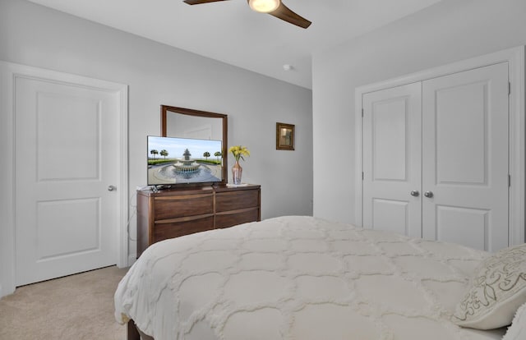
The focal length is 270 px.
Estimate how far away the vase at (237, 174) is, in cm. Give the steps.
Endpoints: (237, 161), (237, 184)
Real size ≈ 32.1 cm
Size in pixels = 184 - 161 = 23 px
Distance = focal length · real size / size in pixels = 270 · 32.1 / 23 = 376.8 cm
